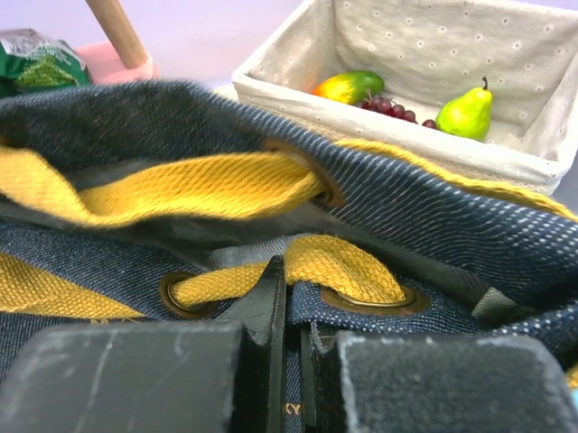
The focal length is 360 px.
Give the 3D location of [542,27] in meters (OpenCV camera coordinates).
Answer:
(0.290, -0.230, 0.414)

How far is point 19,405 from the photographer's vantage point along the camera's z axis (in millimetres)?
30

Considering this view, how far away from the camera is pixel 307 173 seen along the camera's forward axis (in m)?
0.103

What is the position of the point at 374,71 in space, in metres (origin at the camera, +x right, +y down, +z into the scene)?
(0.127, -0.245, 0.575)

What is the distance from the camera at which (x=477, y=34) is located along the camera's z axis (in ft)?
1.490

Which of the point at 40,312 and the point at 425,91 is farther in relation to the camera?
the point at 425,91

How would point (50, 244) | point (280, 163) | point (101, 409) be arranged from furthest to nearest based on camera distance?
point (50, 244) > point (280, 163) > point (101, 409)

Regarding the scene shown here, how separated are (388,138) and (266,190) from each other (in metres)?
0.268

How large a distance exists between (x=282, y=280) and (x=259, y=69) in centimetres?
38.1

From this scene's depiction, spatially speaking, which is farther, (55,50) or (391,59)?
(391,59)

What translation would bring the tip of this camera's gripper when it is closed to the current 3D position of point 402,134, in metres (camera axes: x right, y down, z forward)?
(0.102, -0.101, 0.187)

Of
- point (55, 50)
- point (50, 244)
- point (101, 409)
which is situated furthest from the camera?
point (55, 50)

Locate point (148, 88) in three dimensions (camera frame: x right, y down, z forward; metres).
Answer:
(-0.043, -0.038, 0.102)

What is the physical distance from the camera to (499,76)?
0.473 m

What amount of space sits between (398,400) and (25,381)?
0.033 metres

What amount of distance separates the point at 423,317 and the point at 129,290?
0.113 metres

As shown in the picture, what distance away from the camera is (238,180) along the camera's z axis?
0.107 meters

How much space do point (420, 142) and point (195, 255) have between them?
0.826 ft

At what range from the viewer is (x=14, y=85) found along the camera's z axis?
0.315 metres

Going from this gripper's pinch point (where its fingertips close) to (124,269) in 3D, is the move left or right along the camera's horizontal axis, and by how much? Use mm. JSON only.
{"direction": "left", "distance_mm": 70}

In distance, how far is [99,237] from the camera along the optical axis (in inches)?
5.80

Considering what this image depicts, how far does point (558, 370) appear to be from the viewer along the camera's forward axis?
32mm

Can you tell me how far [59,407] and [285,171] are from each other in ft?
0.268

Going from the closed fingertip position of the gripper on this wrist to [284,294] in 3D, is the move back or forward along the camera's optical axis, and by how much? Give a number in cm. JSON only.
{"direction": "back", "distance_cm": 4.6}

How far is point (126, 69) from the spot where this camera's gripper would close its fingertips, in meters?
0.395

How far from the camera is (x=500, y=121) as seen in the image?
52.0 centimetres

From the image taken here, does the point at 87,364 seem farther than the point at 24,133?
No
